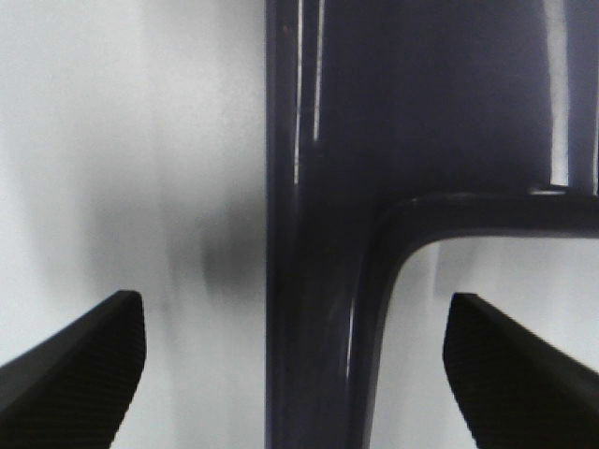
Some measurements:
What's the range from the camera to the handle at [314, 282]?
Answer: 5 in
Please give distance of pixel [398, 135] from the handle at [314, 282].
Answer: 2 in
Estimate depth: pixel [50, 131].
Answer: 5 in
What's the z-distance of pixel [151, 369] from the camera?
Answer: 6 in
